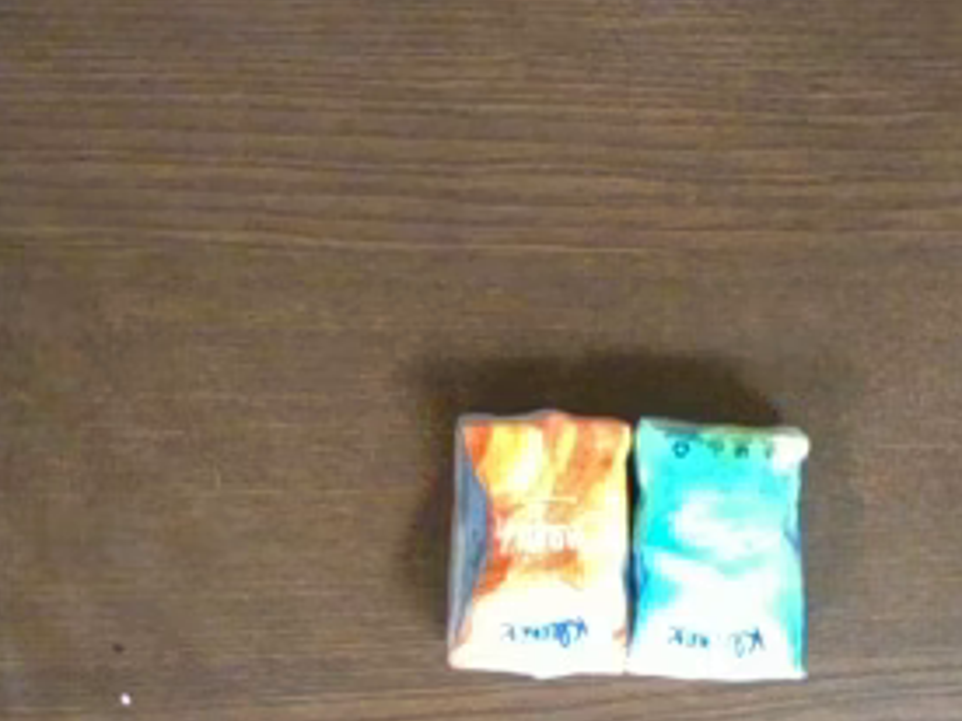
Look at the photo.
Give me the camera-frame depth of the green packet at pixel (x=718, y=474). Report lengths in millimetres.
It's 325 millimetres away.

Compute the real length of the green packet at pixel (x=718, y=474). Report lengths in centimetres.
Somewhere around 7.2 centimetres.

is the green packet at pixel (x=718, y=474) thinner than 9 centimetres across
Yes

